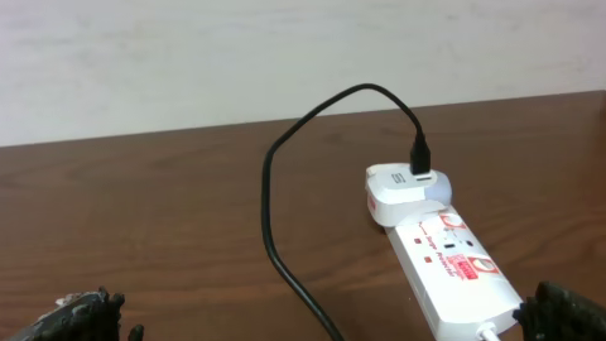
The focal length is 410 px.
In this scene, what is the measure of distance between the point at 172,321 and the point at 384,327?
0.16 meters

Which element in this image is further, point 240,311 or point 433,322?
point 240,311

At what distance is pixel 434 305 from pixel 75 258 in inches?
12.45

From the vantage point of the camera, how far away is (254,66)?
22.91 inches

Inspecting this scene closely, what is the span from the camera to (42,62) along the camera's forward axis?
54.3cm

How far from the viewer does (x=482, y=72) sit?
2.046 ft

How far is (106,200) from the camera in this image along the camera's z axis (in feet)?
1.51

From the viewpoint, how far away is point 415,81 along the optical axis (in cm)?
62.0

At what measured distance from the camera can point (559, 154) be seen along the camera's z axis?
1.595ft

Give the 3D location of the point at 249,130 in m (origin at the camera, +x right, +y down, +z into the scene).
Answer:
(-0.077, -0.058, 0.598)

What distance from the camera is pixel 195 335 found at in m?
0.29

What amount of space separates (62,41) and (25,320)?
368 mm

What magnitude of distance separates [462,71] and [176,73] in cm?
42.2

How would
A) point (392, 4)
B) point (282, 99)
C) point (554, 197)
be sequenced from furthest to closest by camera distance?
point (282, 99) > point (392, 4) > point (554, 197)

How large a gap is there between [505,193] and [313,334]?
0.26 metres

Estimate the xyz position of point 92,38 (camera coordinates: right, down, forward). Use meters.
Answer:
(-0.271, -0.171, 0.536)

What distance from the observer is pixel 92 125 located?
0.60 meters

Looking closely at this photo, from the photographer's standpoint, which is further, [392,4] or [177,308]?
[392,4]

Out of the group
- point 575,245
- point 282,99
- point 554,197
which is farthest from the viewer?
point 282,99

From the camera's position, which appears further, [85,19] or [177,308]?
[85,19]

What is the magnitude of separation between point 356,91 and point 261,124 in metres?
0.15

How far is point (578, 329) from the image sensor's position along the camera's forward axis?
7.6cm

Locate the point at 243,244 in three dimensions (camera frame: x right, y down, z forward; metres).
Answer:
(-0.055, 0.068, 0.380)
